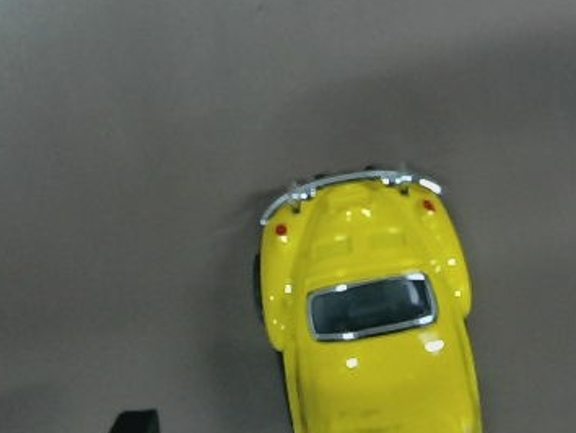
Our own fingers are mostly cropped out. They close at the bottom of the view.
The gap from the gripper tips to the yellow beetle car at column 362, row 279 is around 3 centimetres.
